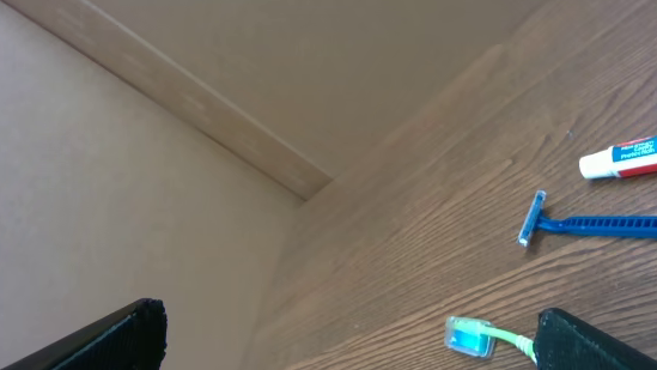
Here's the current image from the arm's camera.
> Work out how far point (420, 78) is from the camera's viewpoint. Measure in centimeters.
57.7
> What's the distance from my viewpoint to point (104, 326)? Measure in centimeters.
7.8
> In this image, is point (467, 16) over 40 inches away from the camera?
No
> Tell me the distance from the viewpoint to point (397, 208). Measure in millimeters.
482
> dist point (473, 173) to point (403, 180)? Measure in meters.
0.129
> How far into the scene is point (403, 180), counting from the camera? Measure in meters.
0.514
